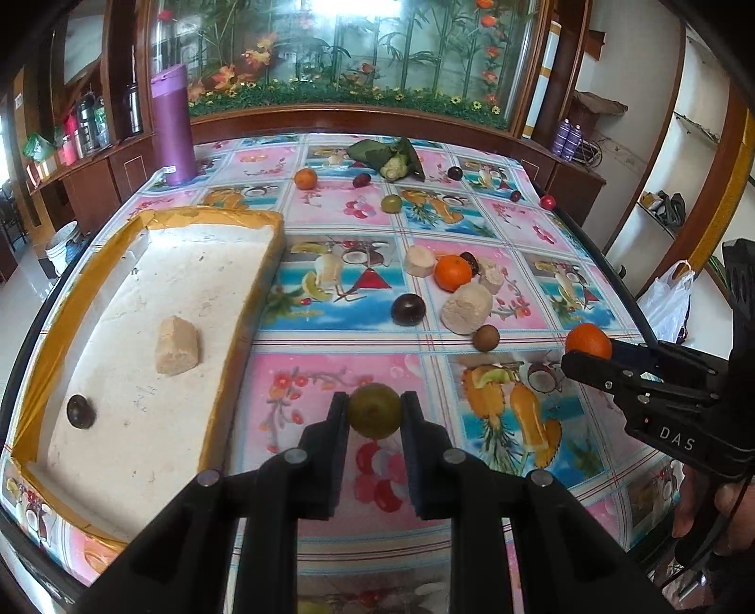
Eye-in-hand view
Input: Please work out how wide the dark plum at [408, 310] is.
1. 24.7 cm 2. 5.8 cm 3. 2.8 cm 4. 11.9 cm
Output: 3
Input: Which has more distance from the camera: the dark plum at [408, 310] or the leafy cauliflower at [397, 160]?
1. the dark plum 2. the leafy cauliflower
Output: 2
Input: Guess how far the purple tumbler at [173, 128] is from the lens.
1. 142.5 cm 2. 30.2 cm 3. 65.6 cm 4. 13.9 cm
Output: 2
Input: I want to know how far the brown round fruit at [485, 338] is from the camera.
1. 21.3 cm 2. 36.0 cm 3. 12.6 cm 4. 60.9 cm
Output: 1
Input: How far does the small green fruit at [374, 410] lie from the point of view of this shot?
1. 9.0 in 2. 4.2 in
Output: 2
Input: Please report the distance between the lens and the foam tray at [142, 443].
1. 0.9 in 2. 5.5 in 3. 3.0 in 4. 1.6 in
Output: 2
